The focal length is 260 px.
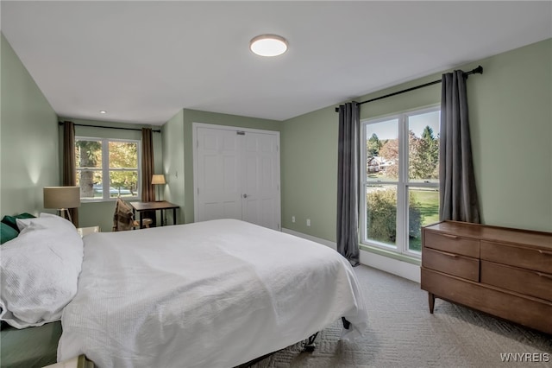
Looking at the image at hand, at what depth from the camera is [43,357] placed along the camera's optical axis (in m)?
1.06

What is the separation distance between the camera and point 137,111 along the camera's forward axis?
14.9ft

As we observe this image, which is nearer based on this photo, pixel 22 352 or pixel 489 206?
pixel 22 352

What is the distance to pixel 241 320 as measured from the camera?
1455 mm

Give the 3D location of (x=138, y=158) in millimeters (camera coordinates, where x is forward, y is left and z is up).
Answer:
(5746, 3089, 571)

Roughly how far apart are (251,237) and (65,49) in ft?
7.85

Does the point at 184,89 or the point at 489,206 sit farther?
the point at 184,89

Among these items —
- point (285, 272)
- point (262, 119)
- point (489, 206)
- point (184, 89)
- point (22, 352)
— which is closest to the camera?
point (22, 352)

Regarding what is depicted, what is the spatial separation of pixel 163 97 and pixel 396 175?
3448 millimetres

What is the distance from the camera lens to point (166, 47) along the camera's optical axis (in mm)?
2244

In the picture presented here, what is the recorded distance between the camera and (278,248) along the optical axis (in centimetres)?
214

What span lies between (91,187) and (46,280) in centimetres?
488

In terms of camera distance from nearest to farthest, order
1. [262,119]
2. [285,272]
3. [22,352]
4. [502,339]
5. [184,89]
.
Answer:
[22,352] < [285,272] < [502,339] < [184,89] < [262,119]

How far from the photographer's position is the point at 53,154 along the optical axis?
4.31 meters

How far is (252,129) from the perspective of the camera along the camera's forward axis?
16.5 feet

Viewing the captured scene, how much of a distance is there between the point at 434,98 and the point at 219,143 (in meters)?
3.34

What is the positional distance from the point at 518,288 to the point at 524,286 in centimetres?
4

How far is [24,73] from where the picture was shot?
261cm

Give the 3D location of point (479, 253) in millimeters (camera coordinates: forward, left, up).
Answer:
(2123, -1685, -576)

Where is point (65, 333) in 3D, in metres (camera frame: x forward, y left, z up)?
(1.10, 0.90, -0.64)

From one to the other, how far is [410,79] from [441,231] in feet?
6.16

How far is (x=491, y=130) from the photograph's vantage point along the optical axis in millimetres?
2541

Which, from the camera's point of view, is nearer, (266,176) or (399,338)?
(399,338)
